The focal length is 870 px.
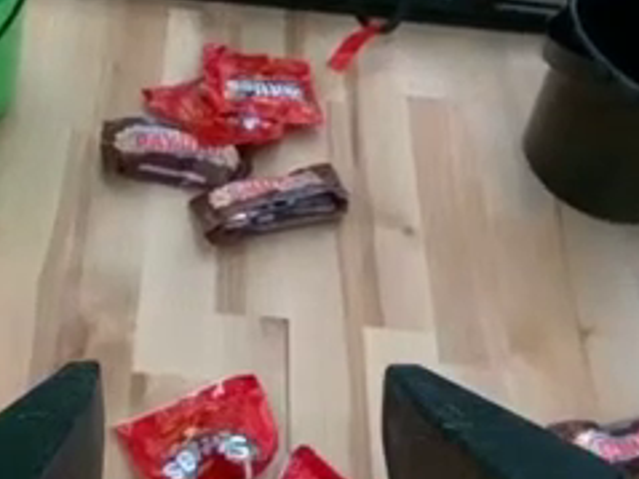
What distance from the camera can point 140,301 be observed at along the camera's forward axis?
496 mm

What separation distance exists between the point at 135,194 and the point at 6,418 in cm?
46.9

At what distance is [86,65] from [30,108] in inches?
2.28

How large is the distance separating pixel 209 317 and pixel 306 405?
2.94 inches

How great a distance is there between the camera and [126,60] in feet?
2.007

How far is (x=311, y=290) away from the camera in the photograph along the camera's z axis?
52.8cm

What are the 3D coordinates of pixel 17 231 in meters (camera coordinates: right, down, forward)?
(-0.183, -0.005, 0.505)

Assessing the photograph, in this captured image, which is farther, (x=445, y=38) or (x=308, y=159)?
(x=445, y=38)

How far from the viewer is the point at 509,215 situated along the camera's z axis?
0.599 meters

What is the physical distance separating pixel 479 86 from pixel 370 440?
0.307 meters

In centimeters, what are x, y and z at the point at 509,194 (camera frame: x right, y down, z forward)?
(12.3, -3.0, 61.0)

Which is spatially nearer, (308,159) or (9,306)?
(9,306)

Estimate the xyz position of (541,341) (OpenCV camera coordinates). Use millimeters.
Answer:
(128, 60, 542)

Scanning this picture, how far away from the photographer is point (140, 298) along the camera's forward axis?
1.631 ft

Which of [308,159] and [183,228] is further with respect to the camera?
[308,159]

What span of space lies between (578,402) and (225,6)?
0.379 m

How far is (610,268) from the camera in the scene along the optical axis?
58.8 centimetres

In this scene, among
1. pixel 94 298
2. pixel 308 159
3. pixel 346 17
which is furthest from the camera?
pixel 346 17

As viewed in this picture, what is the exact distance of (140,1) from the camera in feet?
2.143

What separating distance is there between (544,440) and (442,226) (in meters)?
0.496

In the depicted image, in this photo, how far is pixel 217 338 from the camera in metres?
0.493

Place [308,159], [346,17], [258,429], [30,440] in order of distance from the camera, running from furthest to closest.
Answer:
[346,17] > [308,159] > [258,429] > [30,440]

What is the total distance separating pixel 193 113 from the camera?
1.894 feet
